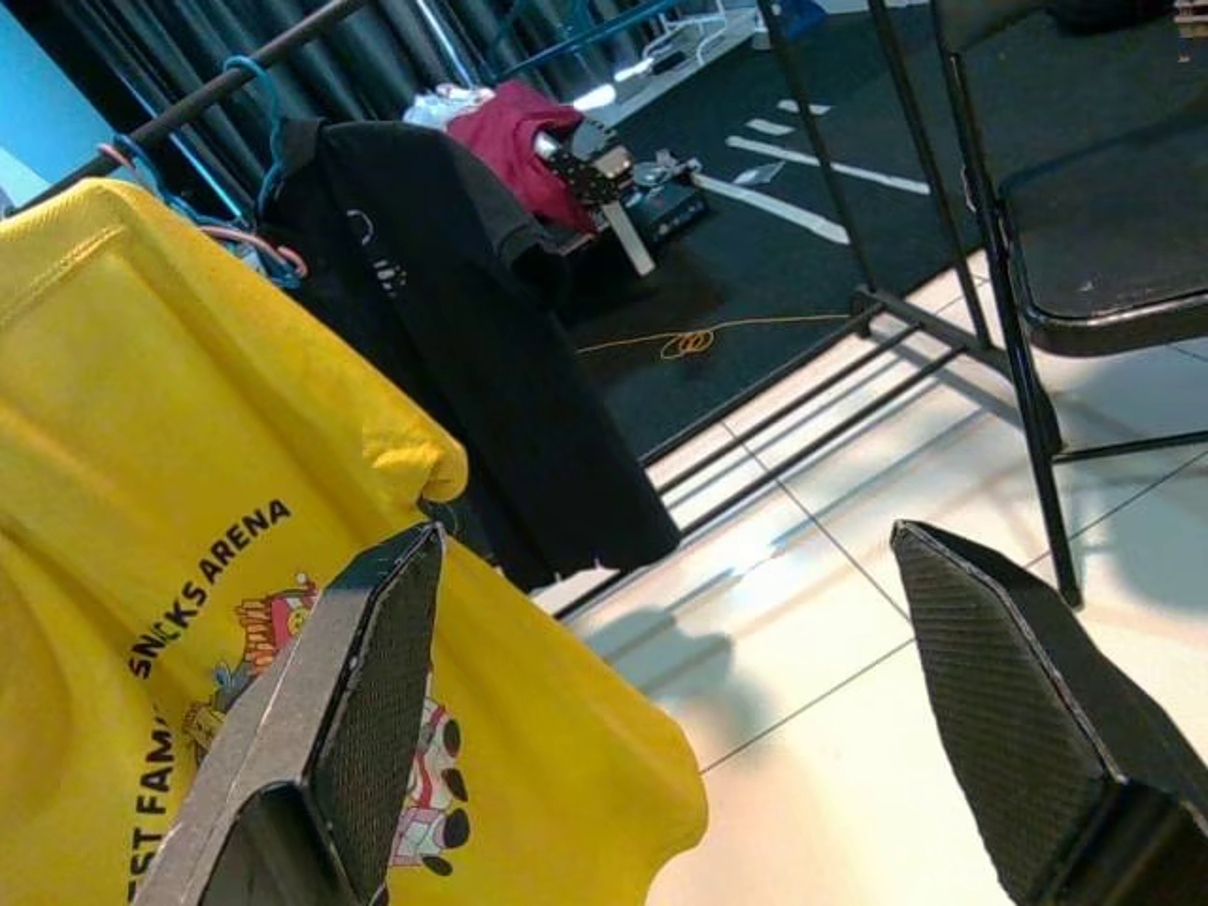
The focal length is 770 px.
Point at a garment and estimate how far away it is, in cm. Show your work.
Pixel: (418, 312)
Edge pixels: (309, 122), (647, 563)
Apparent span = √((647 − 309)² + (563 − 122)²) = 556 px
Physical span ≈ 64.4 cm
Depth = focal length × physical span ÷ apparent span = 770 × 64.4 ÷ 556 = 89.2 cm
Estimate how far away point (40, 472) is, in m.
0.338
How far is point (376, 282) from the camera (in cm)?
81.1
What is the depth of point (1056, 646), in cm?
8.1
